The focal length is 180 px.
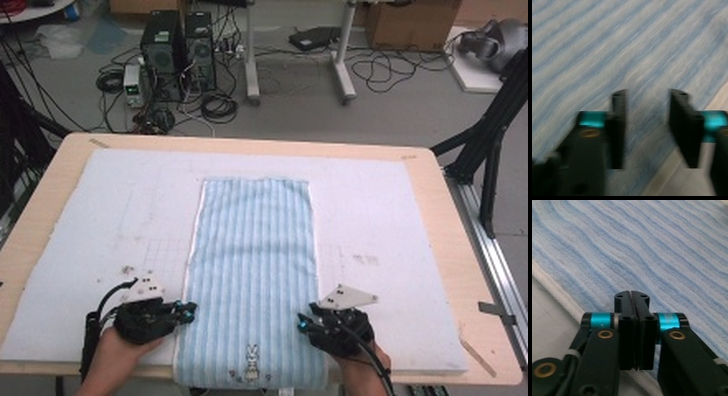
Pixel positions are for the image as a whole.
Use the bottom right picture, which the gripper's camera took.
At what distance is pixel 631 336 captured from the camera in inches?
3.02

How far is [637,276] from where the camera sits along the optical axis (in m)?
0.14

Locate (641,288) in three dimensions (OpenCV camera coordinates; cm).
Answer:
(0.8, -0.7, 13.4)

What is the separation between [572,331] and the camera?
0.333 feet

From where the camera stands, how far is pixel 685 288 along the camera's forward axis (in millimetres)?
144

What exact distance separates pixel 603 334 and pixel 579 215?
5.14 inches

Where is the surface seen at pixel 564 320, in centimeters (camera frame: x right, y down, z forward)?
(-4.0, 1.3, 10.3)

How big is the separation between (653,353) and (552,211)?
5.79 inches

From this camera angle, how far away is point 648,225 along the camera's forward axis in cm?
18.0

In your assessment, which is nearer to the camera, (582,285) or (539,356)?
(539,356)

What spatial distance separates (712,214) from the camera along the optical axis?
0.23 meters

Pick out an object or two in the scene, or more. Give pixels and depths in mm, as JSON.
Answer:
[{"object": "towel", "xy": [668, 252], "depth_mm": 164}]

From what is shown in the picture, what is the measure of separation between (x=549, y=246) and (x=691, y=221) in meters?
0.16

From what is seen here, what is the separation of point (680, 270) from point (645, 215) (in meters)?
0.08

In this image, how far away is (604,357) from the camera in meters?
0.06

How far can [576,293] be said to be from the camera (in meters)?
0.12

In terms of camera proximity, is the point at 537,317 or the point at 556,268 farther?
the point at 556,268

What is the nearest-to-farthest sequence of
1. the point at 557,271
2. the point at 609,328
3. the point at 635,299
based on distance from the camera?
the point at 609,328 → the point at 635,299 → the point at 557,271
